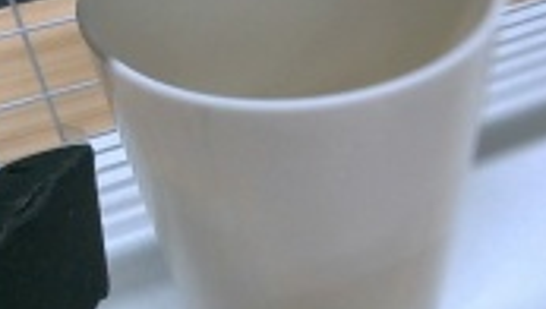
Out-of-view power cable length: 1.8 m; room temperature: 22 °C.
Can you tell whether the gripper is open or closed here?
No, too little of the gripper is visible to tell whether it is open or closed.
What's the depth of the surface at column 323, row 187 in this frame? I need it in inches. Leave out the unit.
4.3
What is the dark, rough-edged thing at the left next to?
A pale cup
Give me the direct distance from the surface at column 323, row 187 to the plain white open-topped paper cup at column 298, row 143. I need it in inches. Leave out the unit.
0.4
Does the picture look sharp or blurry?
Blurry
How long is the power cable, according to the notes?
1.8 m
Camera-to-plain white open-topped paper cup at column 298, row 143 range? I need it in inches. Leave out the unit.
4.0
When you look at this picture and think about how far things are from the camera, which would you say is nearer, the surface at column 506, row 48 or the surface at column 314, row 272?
surface at column 314, row 272
